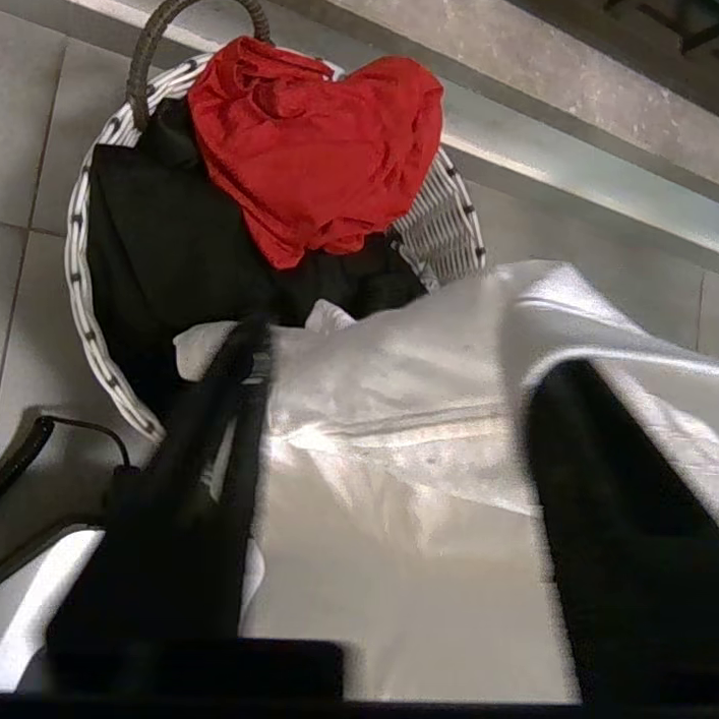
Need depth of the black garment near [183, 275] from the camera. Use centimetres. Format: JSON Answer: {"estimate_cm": 51.7}
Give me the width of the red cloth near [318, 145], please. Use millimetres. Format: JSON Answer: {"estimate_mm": 187}
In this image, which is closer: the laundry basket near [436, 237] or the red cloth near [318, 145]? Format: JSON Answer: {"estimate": "red cloth"}
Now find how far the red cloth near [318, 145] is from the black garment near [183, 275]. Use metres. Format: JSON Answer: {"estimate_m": 0.146}
